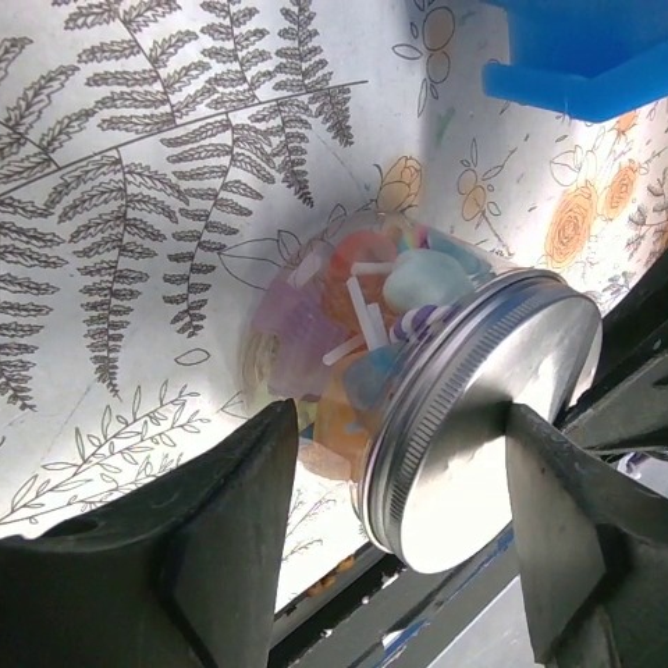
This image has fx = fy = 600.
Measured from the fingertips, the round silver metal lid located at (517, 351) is 0.034m away.
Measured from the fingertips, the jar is 0.025m away.
